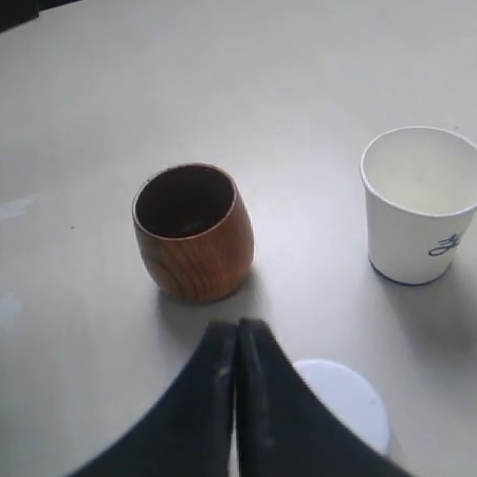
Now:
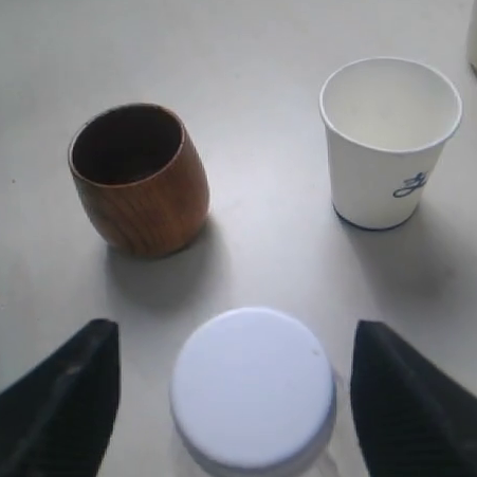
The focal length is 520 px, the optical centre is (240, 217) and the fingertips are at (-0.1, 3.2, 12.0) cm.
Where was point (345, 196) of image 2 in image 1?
[382, 253]
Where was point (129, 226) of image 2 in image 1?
[183, 275]
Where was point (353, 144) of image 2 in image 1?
[392, 207]
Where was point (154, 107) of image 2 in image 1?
[208, 167]
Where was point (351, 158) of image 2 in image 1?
[390, 219]
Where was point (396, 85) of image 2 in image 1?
[431, 152]
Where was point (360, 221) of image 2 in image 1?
[395, 276]
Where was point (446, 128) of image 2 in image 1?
out of view
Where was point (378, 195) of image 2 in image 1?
[414, 253]
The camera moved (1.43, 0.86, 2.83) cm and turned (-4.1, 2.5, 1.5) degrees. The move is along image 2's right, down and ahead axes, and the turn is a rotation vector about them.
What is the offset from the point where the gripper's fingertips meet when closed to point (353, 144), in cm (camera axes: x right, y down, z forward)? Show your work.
Match in image 1: (392, 207)
Lens distortion: small
With the camera's turn undone = (392, 207) rotated by (4.1, -2.5, -1.5) degrees = (367, 166)
Shift in y = 166 - 144 = 22 px
Pixels from centre = 166 - 217 = -51 px
Depth = (focal length · move down - pixels from centre · move ahead) / shift = (520 · 0.86 - (-51) · 2.83) / 22 = (447.2 - (-144.33)) / 22 = 591.53 / 22 = 26.9 cm
Right of the camera = (x - centre x) · depth / focal length = (353 - 240) · 26.9 / 520 = 5.8 cm
Down from the camera = (y - centre y) · depth / focal length = (144 - 217) · 26.9 / 520 = -3.8 cm
From the fingertips = (right, down, depth) - fingertips = (5.8, -3.8, 26.9) - (-0.1, 3.2, 12.0) = (5.9, -7.0, 14.9) cm
Between the fingers? no
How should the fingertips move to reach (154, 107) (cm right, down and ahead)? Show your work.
Match in image 1: (208, 167)
Lens distortion: small
With the camera's turn undone = (208, 167) rotated by (4.1, -2.5, -1.5) degrees = (183, 130)
Shift in x = 183 - 154 = 29 px
Pixels from centre = 183 - 240 = -57 px
Depth = (focal length · move right - pixels from centre · move ahead) / shift = (520 · 1.43 - (-57) · 2.83) / 29 = (743.6 - (-161.31)) / 29 = 904.91 / 29 = 31.2 cm
Right of the camera = (x - centre x) · depth / focal length = (154 - 240) · 31.2 / 520 = -5.2 cm
Down from the camera = (y - centre y) · depth / focal length = (107 - 217) · 31.2 / 520 = -6.6 cm
From the fingertips = (right, down, depth) - fingertips = (-5.2, -6.6, 31.2) - (-0.1, 3.2, 12.0) = (-5.1, -9.8, 19.2) cm
Between the fingers? no
